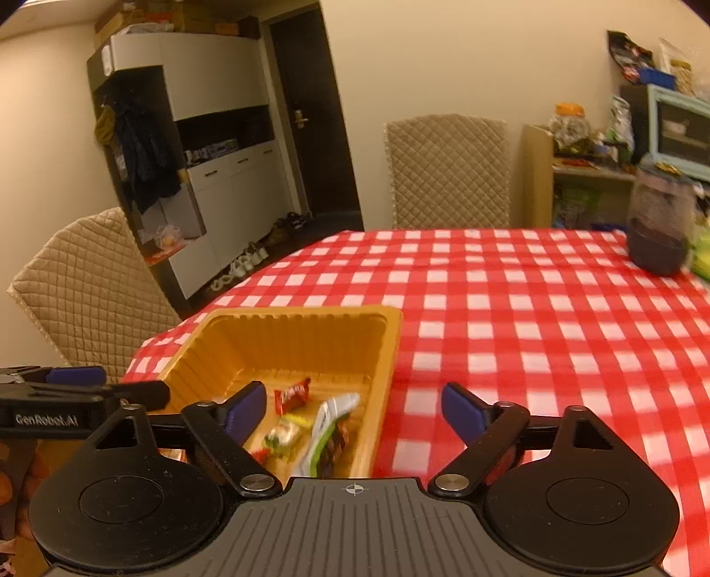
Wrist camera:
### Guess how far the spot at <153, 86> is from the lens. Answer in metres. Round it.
~1.6 m

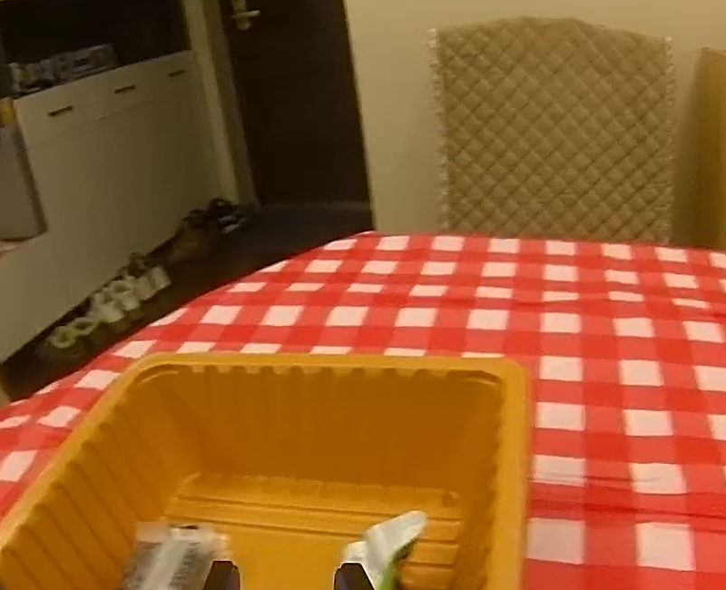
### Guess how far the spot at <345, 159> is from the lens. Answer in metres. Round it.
~3.3 m

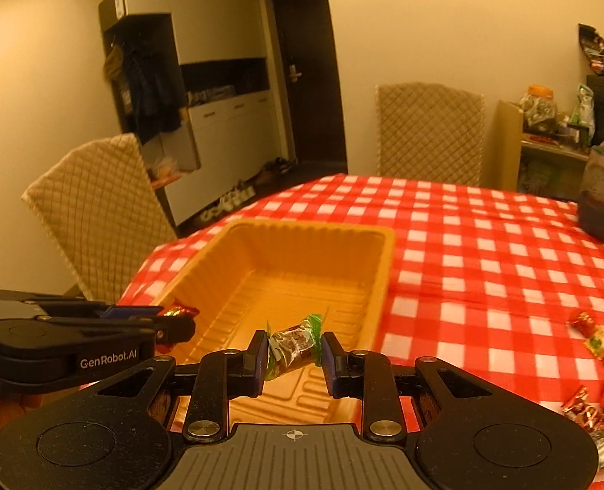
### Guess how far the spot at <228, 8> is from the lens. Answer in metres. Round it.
~2.2 m

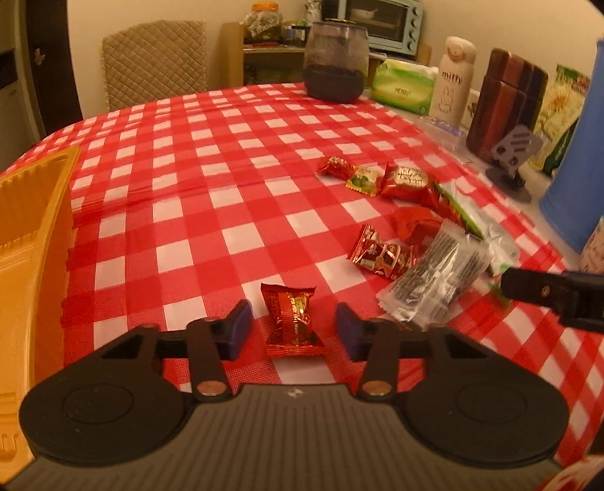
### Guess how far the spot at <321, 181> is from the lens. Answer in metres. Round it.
~0.3 m

